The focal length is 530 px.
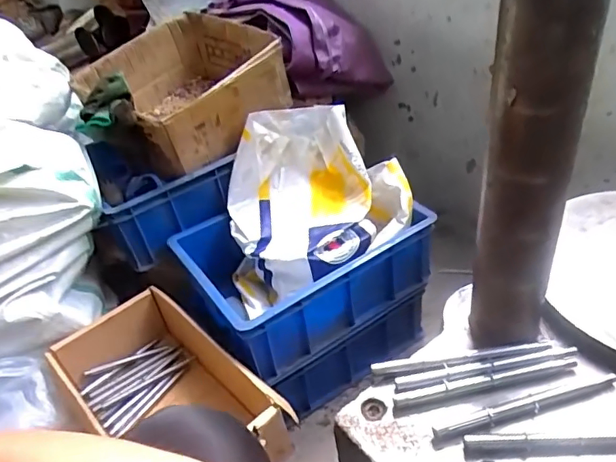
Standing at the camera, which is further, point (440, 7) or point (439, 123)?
point (439, 123)

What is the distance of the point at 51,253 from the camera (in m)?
0.834

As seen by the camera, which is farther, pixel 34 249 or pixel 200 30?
pixel 200 30

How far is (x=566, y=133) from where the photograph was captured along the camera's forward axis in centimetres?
35.3

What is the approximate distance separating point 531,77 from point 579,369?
0.871 ft

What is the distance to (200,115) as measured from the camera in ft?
2.905

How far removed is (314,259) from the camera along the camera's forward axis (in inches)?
34.75

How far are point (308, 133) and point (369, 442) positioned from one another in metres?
0.690

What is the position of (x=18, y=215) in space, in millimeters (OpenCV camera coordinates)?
(-431, -23, 806)

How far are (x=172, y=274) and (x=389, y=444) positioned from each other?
0.706 metres

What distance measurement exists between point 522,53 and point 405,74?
0.964 metres

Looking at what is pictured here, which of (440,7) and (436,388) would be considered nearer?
(436,388)

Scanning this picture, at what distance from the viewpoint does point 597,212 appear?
1.904 feet

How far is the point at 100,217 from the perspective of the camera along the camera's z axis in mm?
878

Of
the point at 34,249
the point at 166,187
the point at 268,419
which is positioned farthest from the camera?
the point at 166,187

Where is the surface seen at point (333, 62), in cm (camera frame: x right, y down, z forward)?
(5.2, -34.5, 108.1)

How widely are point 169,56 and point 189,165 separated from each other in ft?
1.081

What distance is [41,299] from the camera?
2.778 feet

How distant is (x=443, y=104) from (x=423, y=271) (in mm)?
471

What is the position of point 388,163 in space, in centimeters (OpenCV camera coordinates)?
(14.5, -12.2, 94.9)

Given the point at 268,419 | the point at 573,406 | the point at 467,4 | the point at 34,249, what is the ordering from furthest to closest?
the point at 467,4 → the point at 34,249 → the point at 268,419 → the point at 573,406

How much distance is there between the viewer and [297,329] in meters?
0.825

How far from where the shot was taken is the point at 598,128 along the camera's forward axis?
2.966 feet
